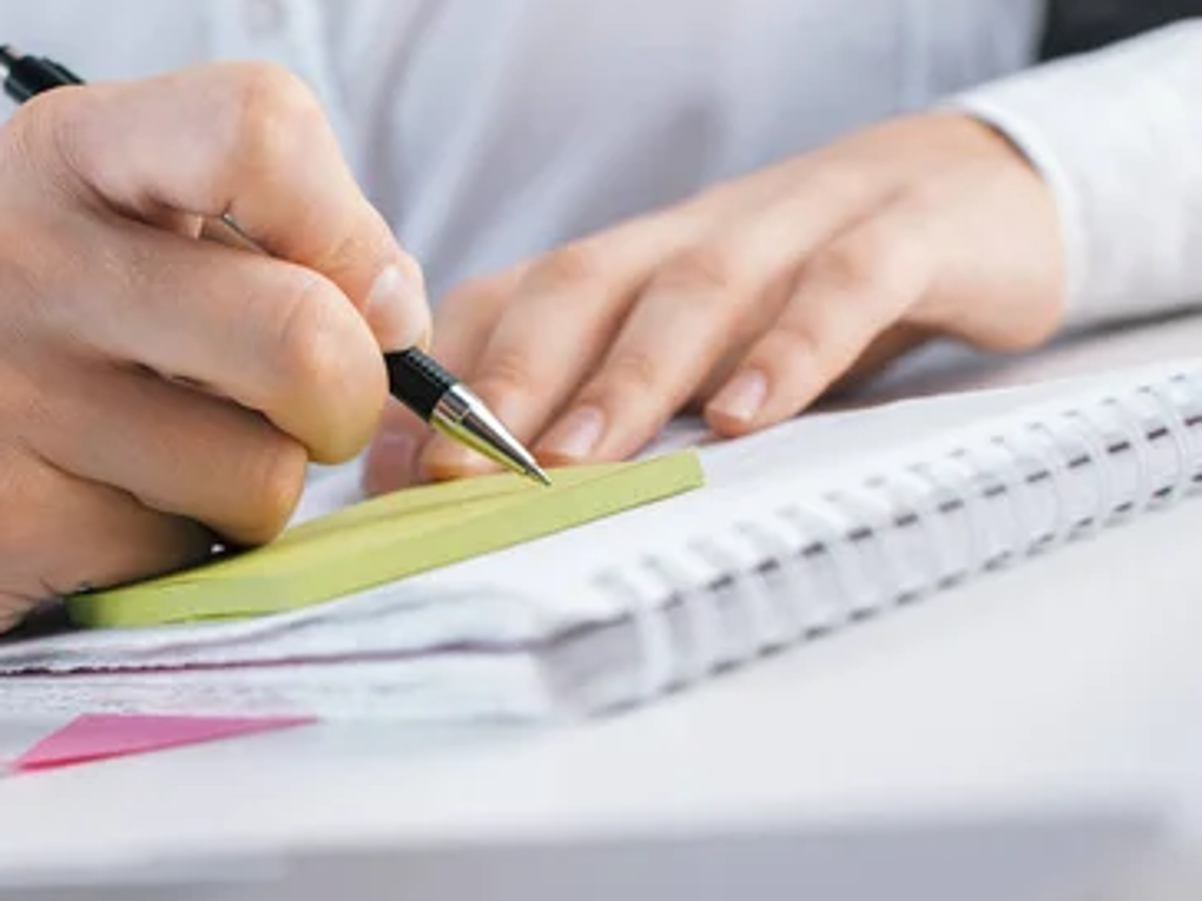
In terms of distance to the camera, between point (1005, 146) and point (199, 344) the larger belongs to point (1005, 146).
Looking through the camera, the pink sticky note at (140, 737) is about 481mm away.
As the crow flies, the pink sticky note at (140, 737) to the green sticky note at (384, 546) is 45mm.
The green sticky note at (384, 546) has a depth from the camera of 477mm.
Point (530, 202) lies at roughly 823mm from the camera.
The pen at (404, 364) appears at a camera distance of 520mm.
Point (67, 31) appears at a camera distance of 833mm.
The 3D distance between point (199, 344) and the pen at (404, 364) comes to 40mm.
